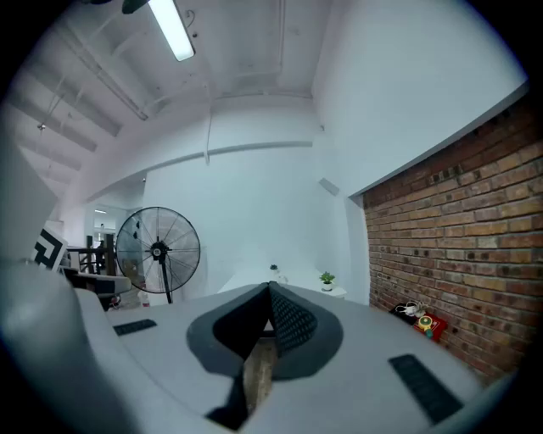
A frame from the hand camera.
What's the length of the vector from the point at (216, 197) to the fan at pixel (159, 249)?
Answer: Just about 0.73 m.
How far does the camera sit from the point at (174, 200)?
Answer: About 1.24 m from the camera.
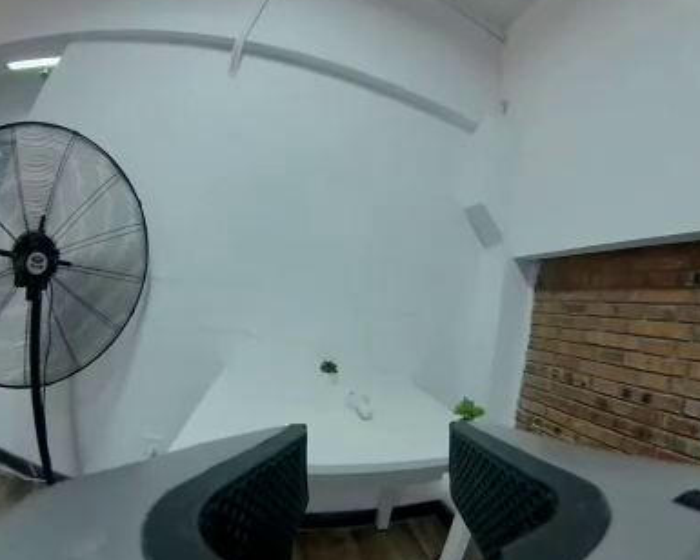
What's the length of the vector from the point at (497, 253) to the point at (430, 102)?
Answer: Just about 0.80 m.
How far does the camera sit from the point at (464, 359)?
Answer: About 1.21 m from the camera.
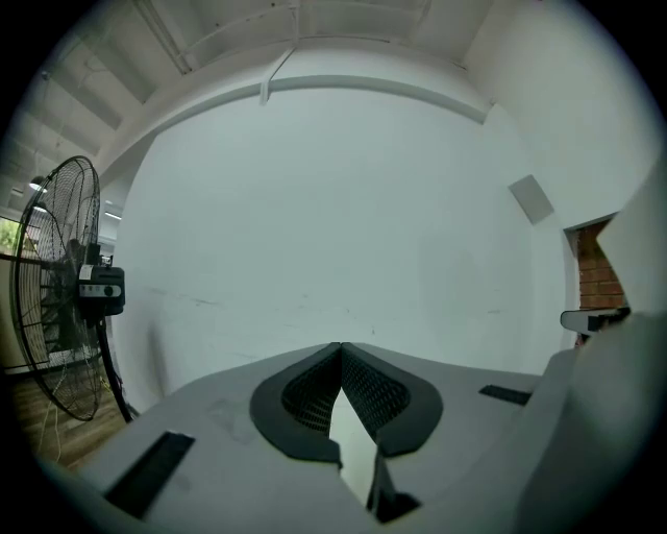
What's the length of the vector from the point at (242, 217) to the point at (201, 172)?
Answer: Just about 0.34 m.
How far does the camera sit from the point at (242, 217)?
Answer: About 0.45 m from the camera.
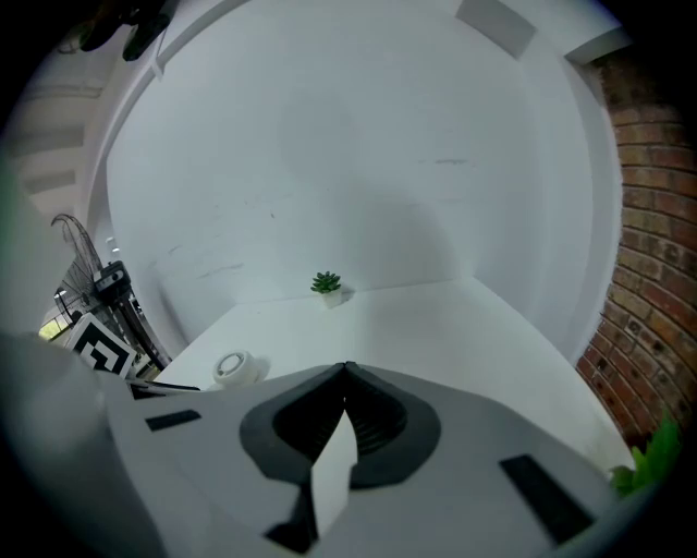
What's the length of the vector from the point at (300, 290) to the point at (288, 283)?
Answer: Just about 0.04 m.
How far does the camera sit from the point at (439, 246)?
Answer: About 0.38 m from the camera.
